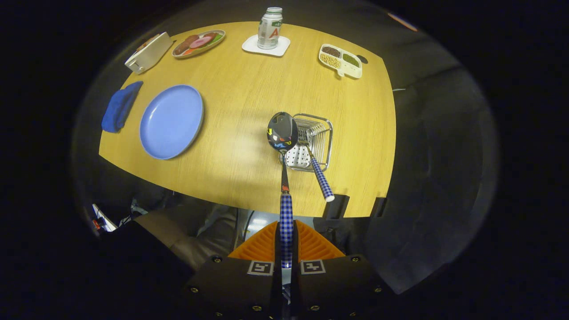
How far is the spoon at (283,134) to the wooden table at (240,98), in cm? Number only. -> 23.2
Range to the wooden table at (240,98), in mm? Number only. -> 303
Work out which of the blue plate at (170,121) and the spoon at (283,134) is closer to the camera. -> spoon
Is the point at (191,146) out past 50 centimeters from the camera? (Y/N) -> N
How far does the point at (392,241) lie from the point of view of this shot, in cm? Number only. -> 39.3
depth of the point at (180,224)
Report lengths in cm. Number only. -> 33.8
